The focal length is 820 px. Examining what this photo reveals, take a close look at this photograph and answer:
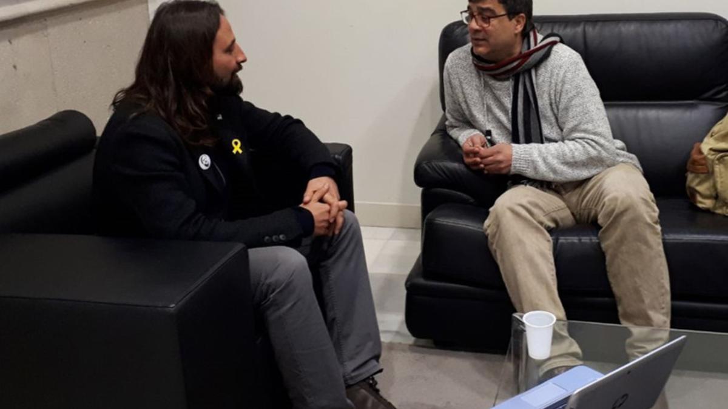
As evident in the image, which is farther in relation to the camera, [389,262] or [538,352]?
[389,262]

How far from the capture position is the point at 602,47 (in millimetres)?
2684

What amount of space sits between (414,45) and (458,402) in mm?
1545

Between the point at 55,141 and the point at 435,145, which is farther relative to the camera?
the point at 435,145

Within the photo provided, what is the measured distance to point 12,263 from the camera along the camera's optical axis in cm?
164

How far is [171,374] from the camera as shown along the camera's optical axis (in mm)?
1497

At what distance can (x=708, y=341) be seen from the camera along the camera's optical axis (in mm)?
1770

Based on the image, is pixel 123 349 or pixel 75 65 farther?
pixel 75 65

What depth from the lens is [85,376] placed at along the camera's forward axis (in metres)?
1.54

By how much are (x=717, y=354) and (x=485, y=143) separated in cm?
96

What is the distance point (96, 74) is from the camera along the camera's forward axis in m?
2.86

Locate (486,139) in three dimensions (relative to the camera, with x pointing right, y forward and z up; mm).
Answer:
(373, 2492, 198)

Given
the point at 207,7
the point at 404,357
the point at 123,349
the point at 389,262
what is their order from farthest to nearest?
the point at 389,262
the point at 404,357
the point at 207,7
the point at 123,349

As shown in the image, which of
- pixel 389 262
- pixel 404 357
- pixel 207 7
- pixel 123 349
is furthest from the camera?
pixel 389 262

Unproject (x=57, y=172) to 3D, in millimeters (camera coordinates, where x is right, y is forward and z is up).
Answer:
(-764, 2037, 79)

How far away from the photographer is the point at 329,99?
338 centimetres

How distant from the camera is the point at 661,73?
268 cm

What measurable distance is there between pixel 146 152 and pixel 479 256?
97 centimetres

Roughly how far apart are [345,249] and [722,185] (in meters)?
1.09

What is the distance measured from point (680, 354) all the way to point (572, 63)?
1035 millimetres

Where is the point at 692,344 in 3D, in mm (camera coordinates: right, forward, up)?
(705, 1754, -301)

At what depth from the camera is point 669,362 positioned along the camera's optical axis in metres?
1.52

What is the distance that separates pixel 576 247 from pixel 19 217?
55.5 inches
